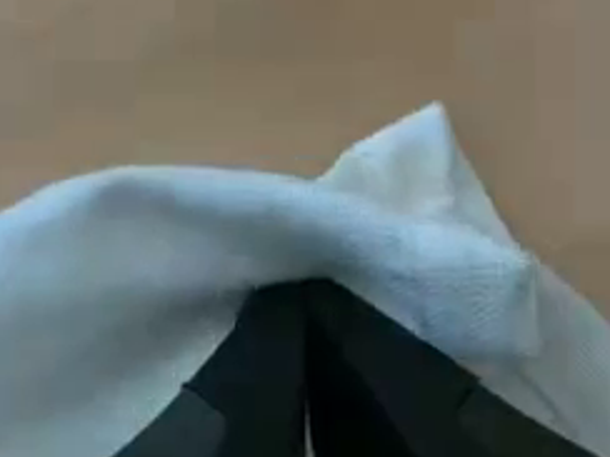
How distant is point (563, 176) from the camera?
0.09 m

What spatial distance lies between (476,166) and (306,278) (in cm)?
2.5

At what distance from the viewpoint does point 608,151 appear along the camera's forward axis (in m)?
0.09

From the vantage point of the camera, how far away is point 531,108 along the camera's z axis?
0.291 feet

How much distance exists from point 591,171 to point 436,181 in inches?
0.65

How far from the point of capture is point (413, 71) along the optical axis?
8.8 cm

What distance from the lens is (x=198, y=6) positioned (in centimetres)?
8.8

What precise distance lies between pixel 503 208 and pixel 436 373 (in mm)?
22

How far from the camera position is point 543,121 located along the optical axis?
0.09 m

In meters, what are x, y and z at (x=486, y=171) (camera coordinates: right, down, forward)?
(0.020, -0.006, 0.090)

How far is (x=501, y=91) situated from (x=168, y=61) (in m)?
0.04

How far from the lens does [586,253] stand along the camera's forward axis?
3.61 inches

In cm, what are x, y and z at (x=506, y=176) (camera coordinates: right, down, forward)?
(2.2, -0.6, 9.0)

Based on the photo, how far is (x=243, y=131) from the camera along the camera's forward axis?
9.0 cm

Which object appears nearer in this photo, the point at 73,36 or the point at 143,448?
the point at 143,448

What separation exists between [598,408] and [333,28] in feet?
0.17

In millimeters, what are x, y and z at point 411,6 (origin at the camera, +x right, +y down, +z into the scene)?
(11, -24, 87)

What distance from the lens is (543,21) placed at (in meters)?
0.09

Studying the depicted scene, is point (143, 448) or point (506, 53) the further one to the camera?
point (506, 53)
